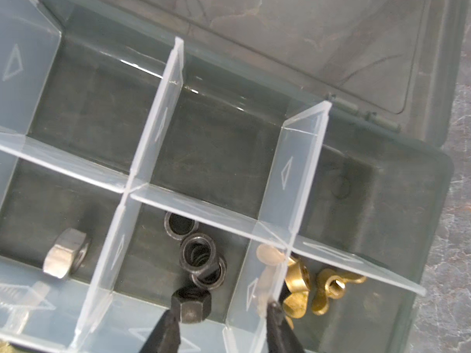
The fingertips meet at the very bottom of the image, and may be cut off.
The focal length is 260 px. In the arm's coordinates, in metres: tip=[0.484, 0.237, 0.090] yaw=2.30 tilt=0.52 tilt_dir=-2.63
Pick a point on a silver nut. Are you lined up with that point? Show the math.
Silver nut: pixel (64, 258)
Where the gripper would land: (211, 277)
Gap right in the picture: about -0.076 m
Gap up in the picture: about 0.016 m
Picture right, in the arm's axes = (cos(yaw), sin(yaw)) = (cos(2.30), sin(2.30)) = (-0.666, 0.746)
Picture up, in the arm's axes = (-sin(yaw), cos(yaw)) = (-0.746, -0.666)
Move = gap right * picture right + gap up * picture up = -0.076 * (-0.666, 0.746) + 0.016 * (-0.746, -0.666) = (0.039, -0.067) m
Target = tip + move = (0.484, 0.237) + (0.039, -0.067) = (0.523, 0.170) m
Length of the move = sqrt(0.039^2 + (-0.067)^2) = 0.078 m
Lined up (within 0.02 m)? 0.078 >= 0.02, so no
